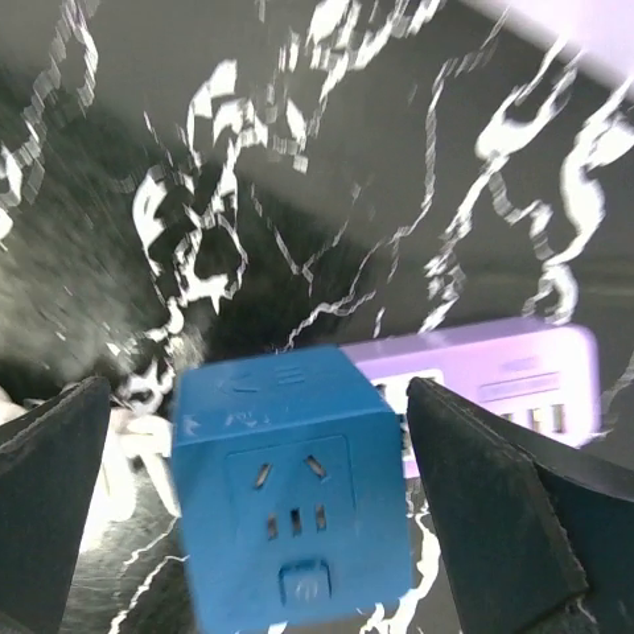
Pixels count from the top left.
| the blue cube socket at pixel column 288, row 476 depth value | 0.13 metres. |
| the purple USB strip at pixel column 528, row 370 lateral offset from jaws | Right 0.10 metres. |
| estimated depth of the purple USB strip at pixel column 528, row 370 | 0.20 metres. |
